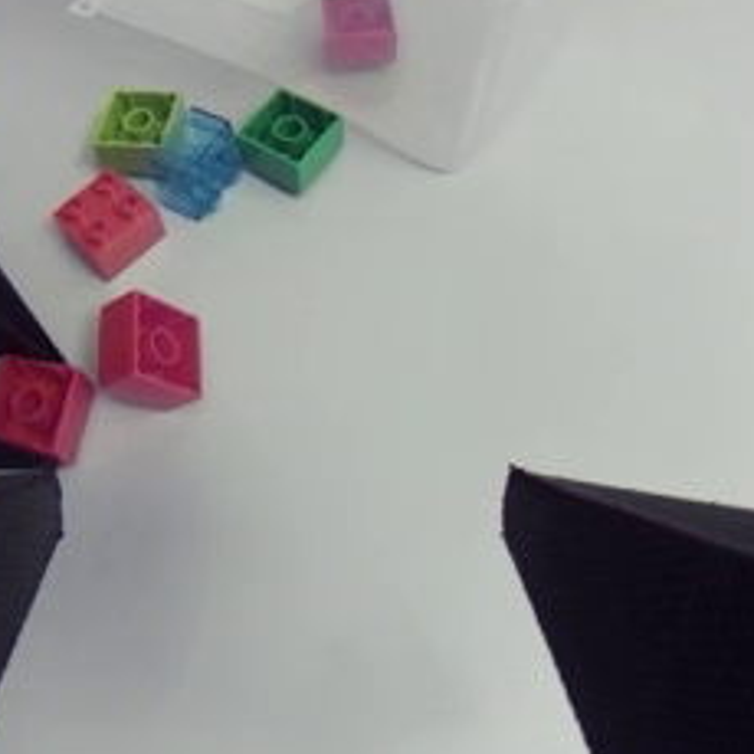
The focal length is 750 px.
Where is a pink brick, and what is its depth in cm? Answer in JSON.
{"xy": [149, 355], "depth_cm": 24.8}
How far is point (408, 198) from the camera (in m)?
0.30
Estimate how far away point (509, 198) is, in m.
0.30
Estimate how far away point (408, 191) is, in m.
0.30
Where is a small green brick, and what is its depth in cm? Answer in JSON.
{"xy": [296, 132], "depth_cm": 30.2}
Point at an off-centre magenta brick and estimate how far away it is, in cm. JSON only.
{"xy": [34, 411], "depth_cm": 24.7}
